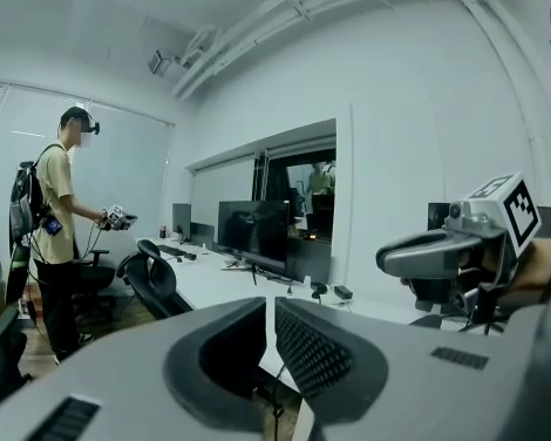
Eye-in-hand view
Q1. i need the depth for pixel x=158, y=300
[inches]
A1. about 18.3 in

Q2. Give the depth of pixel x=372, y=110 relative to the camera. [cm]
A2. about 86.6 cm

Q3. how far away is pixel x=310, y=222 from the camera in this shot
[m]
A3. about 1.331 m

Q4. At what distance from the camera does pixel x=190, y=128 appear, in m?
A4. about 2.313 m

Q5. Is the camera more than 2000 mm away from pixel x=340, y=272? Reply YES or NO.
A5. NO

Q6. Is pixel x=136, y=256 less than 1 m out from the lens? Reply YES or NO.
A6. YES

